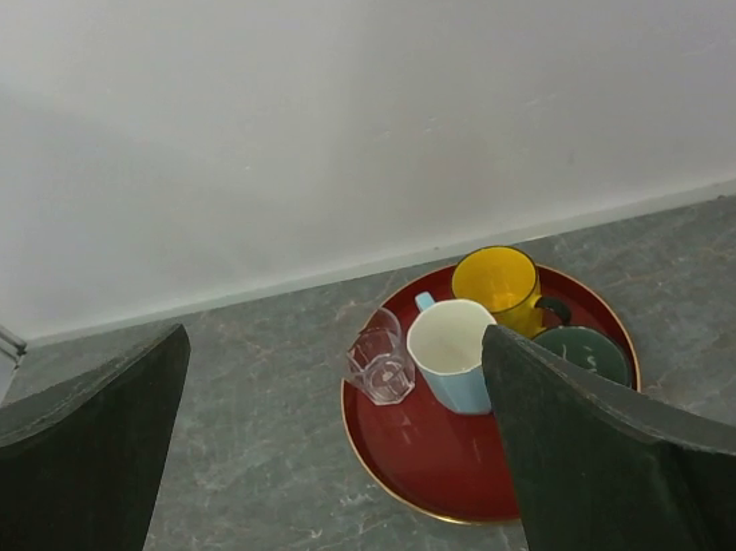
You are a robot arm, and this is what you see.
The side of the gripper that the blue-and-white mug @ (444, 337) is on is the right.
The red tray @ (436, 458) lies roughly 0.424 m from the fingertips.
The yellow cup @ (498, 277) lies roughly 0.446 m from the fingertips.
